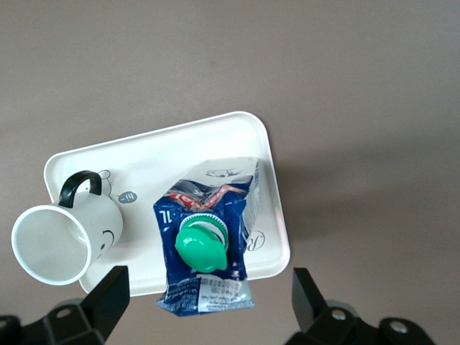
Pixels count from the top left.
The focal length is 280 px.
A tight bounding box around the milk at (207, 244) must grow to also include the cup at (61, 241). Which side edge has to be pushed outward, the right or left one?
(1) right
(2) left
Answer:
2
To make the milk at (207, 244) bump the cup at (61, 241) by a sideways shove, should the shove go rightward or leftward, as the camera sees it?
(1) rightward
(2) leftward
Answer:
2
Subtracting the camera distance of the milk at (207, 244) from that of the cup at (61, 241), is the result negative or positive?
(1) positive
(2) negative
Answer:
1
